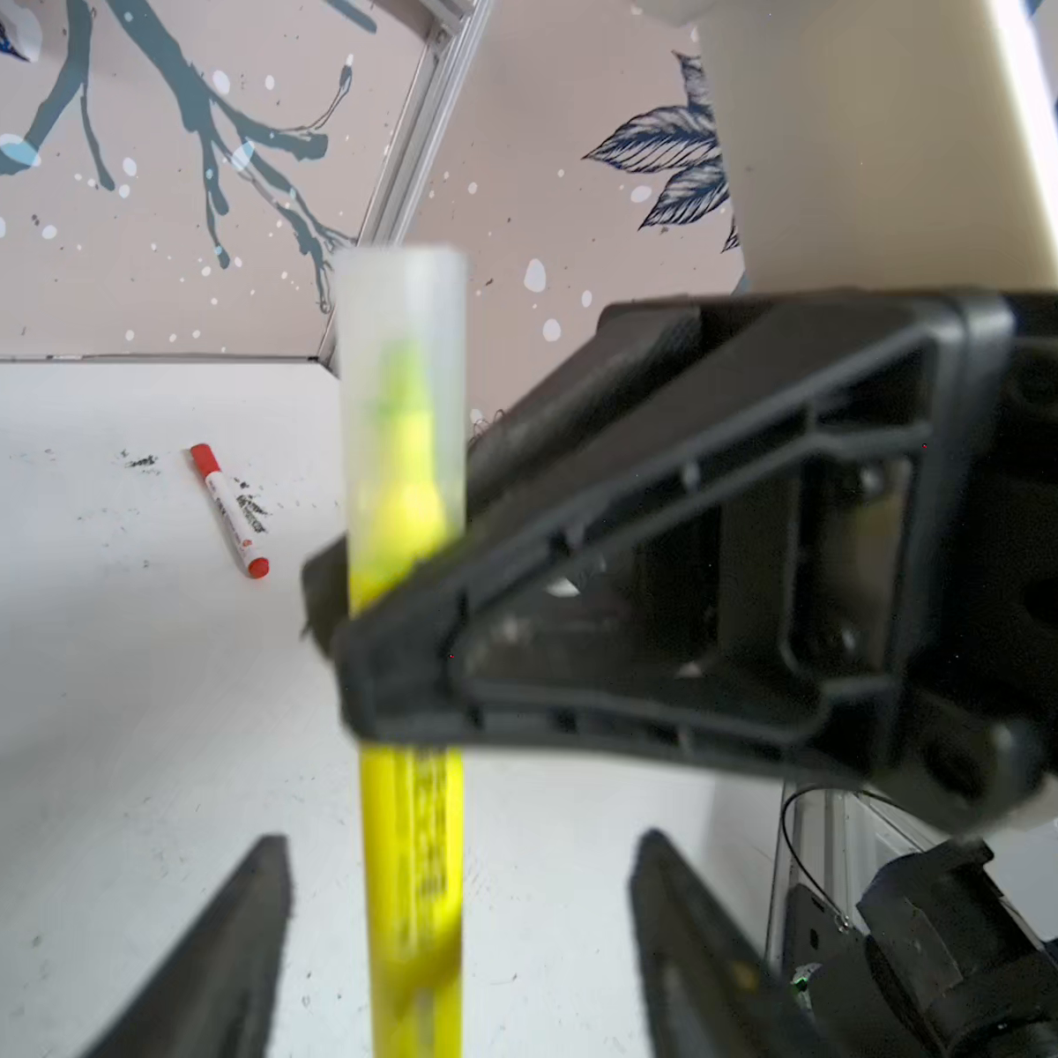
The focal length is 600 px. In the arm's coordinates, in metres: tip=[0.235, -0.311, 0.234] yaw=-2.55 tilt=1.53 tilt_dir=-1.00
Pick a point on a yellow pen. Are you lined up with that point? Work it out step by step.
Yellow pen: pixel (409, 880)
Going straight down, the gripper lands at: (452, 860)
Gap right in the picture ~ -0.007 m
Gap up in the picture ~ -0.005 m
Picture right, in the arm's axes = (cos(yaw), sin(yaw)) = (cos(-2.55), sin(-2.55)) = (-0.830, -0.558)
Picture up, in the arm's axes = (-sin(yaw), cos(yaw)) = (0.558, -0.830)
Move = gap right * picture right + gap up * picture up = -0.007 * (-0.830, -0.558) + (-0.005) * (0.558, -0.830) = (0.003, 0.008) m
New position = tip + move = (0.235, -0.311) + (0.003, 0.008) = (0.238, -0.303) m
Distance to move = sqrt(0.003**2 + 0.008**2) = 0.009 m
Lined up (within 0.02 m)? 0.009 < 0.02, so yes
